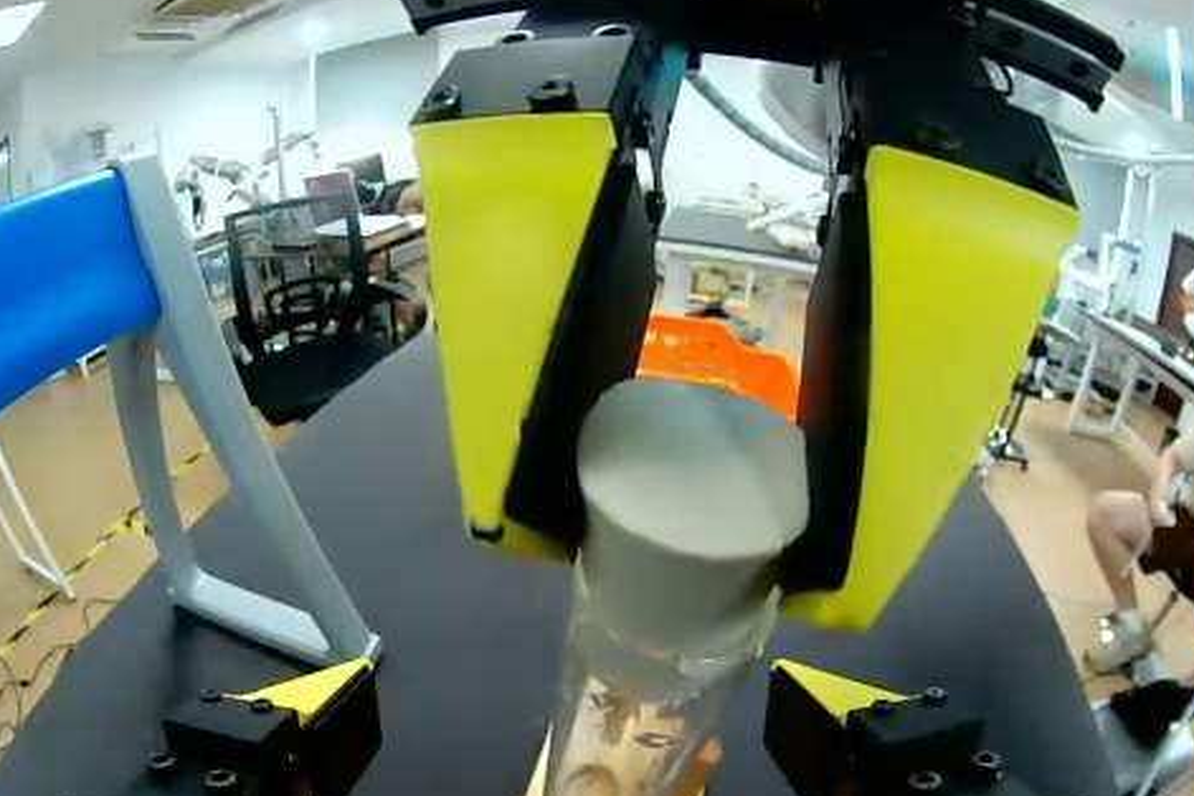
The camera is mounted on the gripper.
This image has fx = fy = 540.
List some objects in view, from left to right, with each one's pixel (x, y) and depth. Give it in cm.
- black office chair: [267, 247], 132.5 cm
- black office chair: [315, 333], 157.2 cm
- orange plastic basket: [678, 348], 51.4 cm

